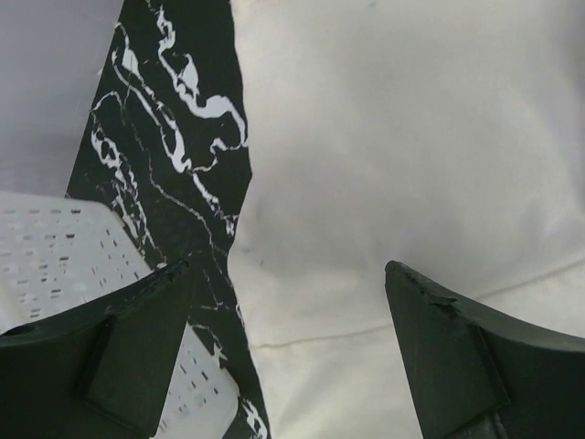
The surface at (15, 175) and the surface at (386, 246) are 297 millimeters apart.
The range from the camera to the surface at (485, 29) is 119 millimeters.
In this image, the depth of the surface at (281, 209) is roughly 187 millimeters.
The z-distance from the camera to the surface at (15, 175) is 283 millimeters.
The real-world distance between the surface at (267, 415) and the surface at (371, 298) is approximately 124 millimeters.
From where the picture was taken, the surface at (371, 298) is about 167 millimeters away.
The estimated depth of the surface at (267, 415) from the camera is 232 millimeters.
